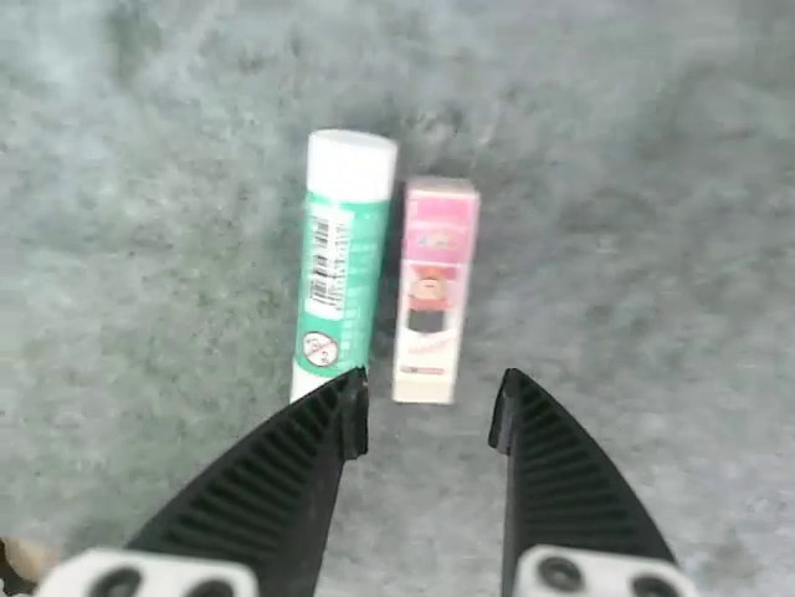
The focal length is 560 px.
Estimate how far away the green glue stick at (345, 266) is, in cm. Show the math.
Actual size ≈ 2.0 cm
Opposite edges: (302, 263), (380, 269)
Apparent size = sqrt((380 - 302)^2 + (269 - 263)^2) = 78 px
Distance = focal length * actual size / apparent size = 560 * 2.0 / 78 = 14.4 cm
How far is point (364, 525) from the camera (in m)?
0.20
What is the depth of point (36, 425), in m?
0.19
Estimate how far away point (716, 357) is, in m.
0.17
